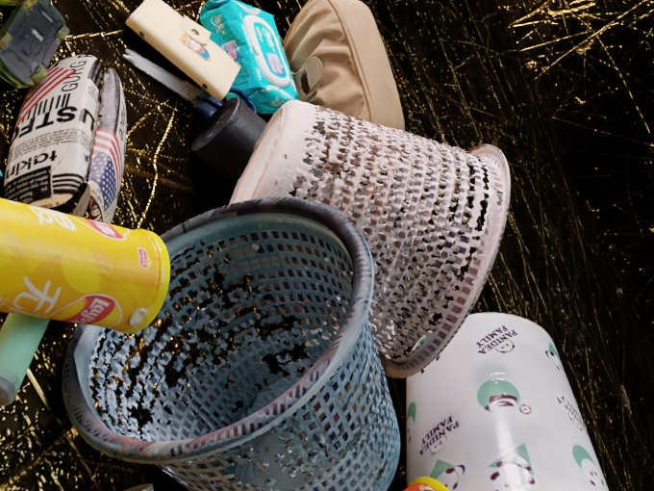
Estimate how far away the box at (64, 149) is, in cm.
65.6
